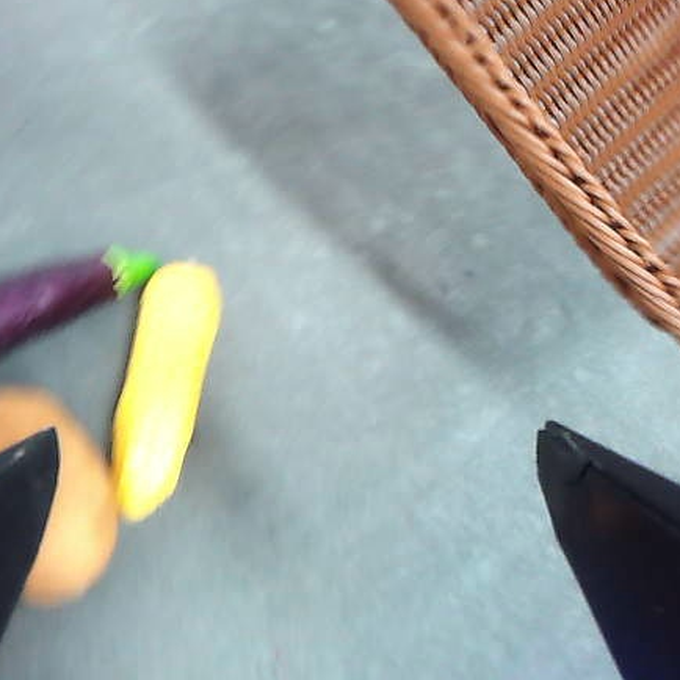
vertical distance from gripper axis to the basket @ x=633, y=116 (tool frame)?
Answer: 34 millimetres up
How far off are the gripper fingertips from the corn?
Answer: 228 millimetres
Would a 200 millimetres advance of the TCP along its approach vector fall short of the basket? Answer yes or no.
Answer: Yes
